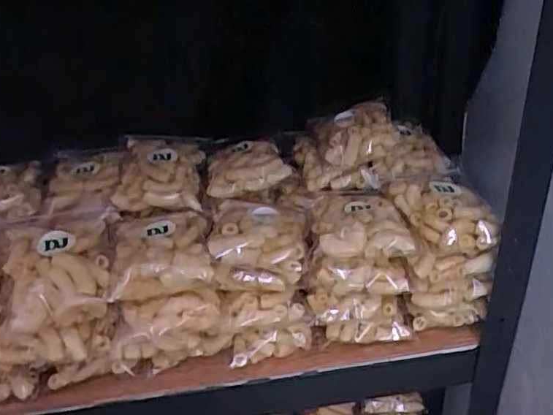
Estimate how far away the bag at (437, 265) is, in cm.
53.0
